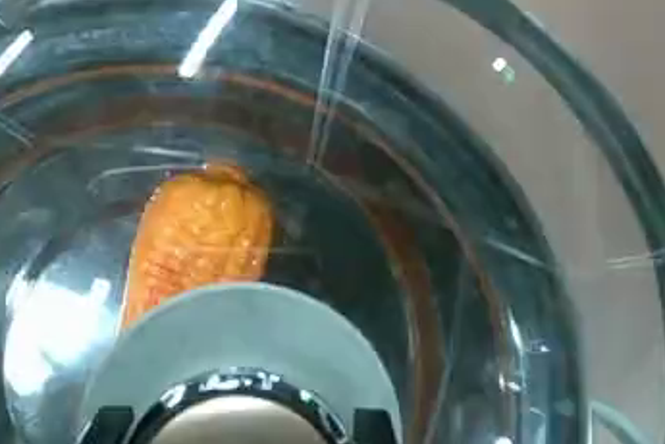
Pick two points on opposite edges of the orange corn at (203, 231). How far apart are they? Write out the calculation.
Physical span: about 4.8 cm
Endpoints: (129, 259), (272, 207)
Apparent span = sqrt((272 - 129)^2 + (259 - 207)^2) = 152 px
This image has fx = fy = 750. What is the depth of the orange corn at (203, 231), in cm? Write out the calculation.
Depth = focal length * physical span / apparent span = 750 * 4.8 / 152 = 23.7 cm
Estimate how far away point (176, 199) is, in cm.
23.3
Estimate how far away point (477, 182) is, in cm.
20.6
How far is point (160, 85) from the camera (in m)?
0.21
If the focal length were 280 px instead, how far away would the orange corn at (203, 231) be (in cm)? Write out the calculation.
Depth = focal length * physical span / apparent span = 280 * 4.8 / 152 = 8.8 cm
